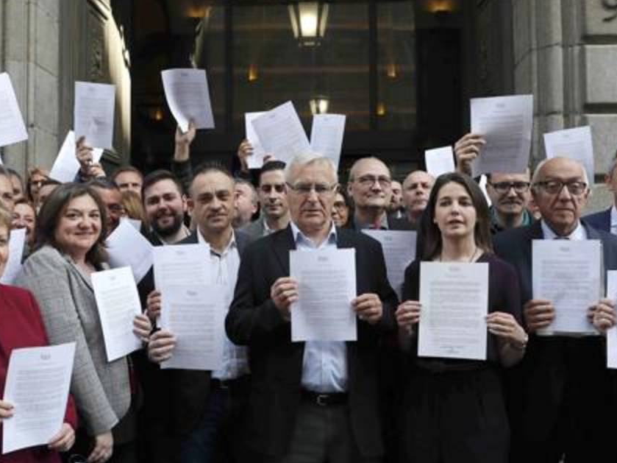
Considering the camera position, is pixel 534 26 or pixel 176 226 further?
pixel 534 26

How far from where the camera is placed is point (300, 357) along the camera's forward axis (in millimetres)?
4527

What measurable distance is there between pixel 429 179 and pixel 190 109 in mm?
1971

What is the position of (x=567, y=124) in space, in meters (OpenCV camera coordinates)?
(2.33, -0.97, 8.54)

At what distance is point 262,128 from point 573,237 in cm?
252

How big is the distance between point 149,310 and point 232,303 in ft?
1.47

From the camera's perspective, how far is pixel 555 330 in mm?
4582

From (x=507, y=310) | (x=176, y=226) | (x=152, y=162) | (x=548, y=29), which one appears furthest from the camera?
(x=152, y=162)

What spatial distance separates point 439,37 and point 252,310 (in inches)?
340

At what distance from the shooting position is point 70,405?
420 centimetres

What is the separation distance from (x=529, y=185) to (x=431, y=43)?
6.71 meters

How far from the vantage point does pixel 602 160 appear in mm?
8435

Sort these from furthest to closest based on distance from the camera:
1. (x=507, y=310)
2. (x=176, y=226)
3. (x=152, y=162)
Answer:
(x=152, y=162)
(x=176, y=226)
(x=507, y=310)

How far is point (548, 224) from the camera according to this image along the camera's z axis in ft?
16.4

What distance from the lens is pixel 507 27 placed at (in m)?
9.36

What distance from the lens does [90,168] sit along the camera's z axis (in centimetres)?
709

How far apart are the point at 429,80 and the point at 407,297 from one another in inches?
318

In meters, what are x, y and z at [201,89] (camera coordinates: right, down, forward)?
(-0.81, -1.08, 7.13)

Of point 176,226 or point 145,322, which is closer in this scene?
point 145,322

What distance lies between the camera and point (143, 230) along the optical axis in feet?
19.9

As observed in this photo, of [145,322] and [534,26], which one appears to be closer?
[145,322]

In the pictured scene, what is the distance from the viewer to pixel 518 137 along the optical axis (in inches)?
226

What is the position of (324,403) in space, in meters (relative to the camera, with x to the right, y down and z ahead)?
(0.08, 0.82, 4.53)
